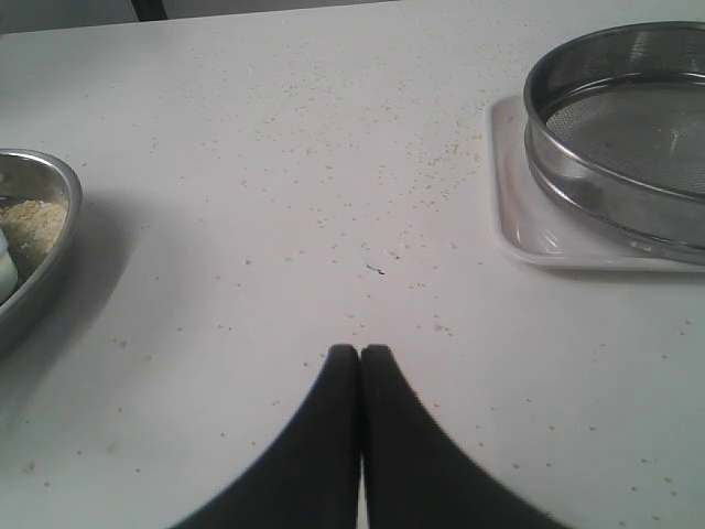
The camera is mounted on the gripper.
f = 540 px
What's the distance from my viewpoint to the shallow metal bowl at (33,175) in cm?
39.4 cm.

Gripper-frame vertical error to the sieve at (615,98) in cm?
2.7 cm up.

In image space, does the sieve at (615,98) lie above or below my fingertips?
Above.

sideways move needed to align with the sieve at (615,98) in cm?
19.6 cm to the right.

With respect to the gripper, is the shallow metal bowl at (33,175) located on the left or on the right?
Left.

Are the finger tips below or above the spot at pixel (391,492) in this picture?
Above.

